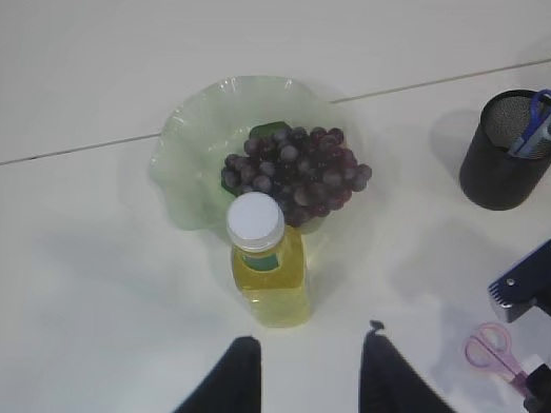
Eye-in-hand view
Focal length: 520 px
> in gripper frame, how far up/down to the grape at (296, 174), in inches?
down 2.3 inches
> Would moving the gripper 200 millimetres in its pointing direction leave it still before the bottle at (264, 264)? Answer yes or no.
yes
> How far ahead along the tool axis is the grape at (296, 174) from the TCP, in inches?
roughly 16.9 inches
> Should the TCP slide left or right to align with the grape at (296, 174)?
left
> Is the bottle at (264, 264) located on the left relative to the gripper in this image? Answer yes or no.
yes
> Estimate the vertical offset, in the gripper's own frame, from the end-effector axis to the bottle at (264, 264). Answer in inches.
down 3.5 inches
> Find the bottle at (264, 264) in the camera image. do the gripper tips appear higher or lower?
lower
